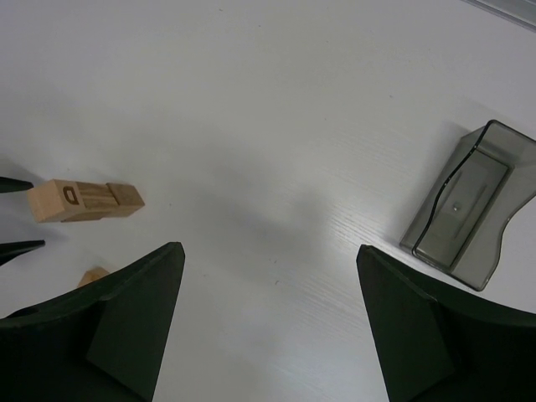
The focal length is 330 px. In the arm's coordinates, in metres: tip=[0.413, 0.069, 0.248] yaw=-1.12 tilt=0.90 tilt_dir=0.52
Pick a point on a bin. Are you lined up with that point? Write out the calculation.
Bin: at (469, 205)
Spot straight below the gripper: (289, 231)
Offset right in the image ≈ 0.213 m
Offset up in the image ≈ 0.030 m
Image right, in the arm's axes = (cos(yaw), sin(yaw)) = (cos(-1.12), sin(-1.12)) = (0.436, -0.900)
Image up, in the arm's axes = (-sin(yaw), cos(yaw)) = (0.900, 0.436)
Move = offset right * image right + offset up * image up = 0.213 * (0.436, -0.900) + 0.030 * (0.900, 0.436) = (0.120, -0.179) m
New position = tip + move = (0.413, 0.069) + (0.120, -0.179) = (0.533, -0.110) m
Distance to move = sqrt(0.120^2 + (-0.179)^2) = 0.216 m
Lined up (within 0.02 m)? 0.216 >= 0.02, so no
